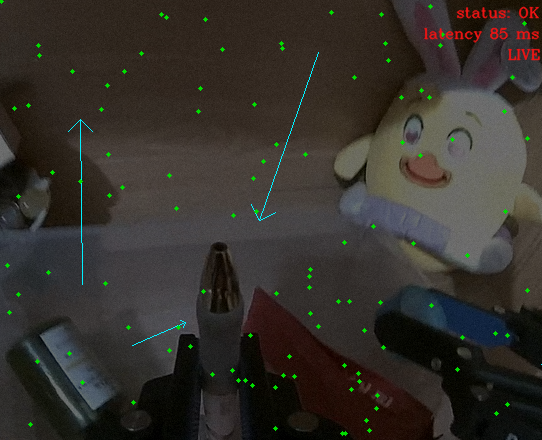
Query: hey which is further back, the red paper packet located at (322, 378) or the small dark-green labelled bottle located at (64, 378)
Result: the red paper packet
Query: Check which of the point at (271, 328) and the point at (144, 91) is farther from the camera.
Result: the point at (144, 91)
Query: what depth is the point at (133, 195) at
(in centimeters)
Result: approx. 32.4 cm
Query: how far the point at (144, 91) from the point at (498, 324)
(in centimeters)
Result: approx. 27.8 cm
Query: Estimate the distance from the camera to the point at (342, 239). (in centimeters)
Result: approx. 28.4 cm
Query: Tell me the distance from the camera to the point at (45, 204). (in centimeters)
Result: approx. 22.0 cm
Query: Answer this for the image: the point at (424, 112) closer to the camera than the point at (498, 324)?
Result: no
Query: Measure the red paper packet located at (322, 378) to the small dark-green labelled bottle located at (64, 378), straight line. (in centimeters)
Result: approx. 12.4 cm
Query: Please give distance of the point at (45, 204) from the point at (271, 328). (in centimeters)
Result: approx. 16.2 cm
